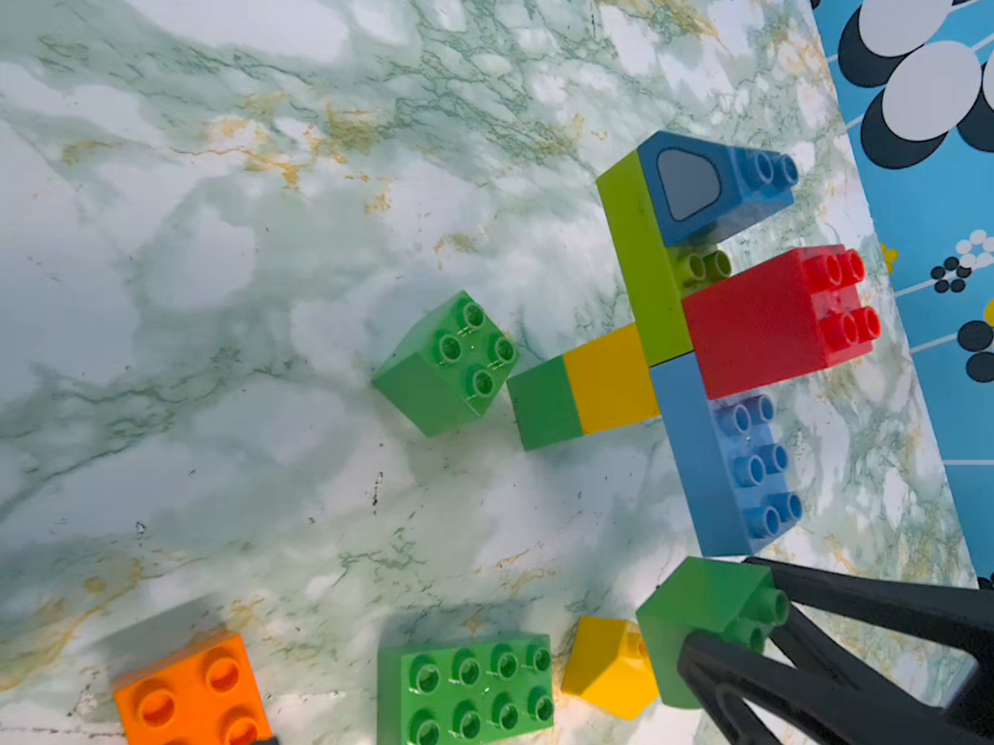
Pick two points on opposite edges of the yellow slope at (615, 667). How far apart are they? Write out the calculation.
Actual span ≈ 3.7 cm
Endpoints: (602, 710), (630, 621)
Apparent span = √((630 − 602)² + (710 − 621)²) = 93 px
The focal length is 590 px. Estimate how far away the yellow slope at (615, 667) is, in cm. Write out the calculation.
Distance = focal length × actual span ÷ apparent span = 590 × 3.7 ÷ 93 = 23.5 cm
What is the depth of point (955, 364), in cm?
57.7
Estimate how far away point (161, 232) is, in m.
0.19
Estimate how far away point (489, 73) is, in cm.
29.0
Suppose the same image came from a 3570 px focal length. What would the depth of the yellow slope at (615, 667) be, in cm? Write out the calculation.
Distance = focal length × actual span ÷ apparent span = 3570 × 3.7 ÷ 93 = 142.0 cm
